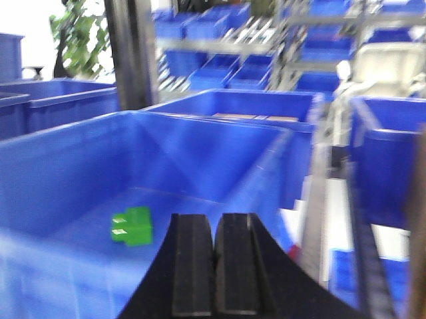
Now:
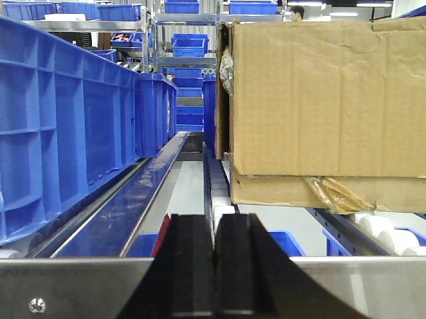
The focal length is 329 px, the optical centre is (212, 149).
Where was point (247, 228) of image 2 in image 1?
on the gripper
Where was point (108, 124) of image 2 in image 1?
hidden
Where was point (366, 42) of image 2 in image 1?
out of view
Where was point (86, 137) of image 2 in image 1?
hidden
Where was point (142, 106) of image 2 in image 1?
[286, 158]
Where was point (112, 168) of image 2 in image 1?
hidden
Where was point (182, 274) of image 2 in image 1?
on the gripper
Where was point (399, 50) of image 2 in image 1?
out of view
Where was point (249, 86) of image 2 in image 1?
out of view
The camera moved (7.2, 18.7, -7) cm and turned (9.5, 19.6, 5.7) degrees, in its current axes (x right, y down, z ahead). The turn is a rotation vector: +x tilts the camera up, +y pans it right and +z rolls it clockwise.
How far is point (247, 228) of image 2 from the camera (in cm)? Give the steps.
Same point in image 1: it moves with the camera, so can't triangulate
Estimated depth: about 10.2 cm
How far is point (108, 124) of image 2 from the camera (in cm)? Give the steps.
Same point in image 1: hidden, so can't triangulate
Estimated depth: about 45.9 cm
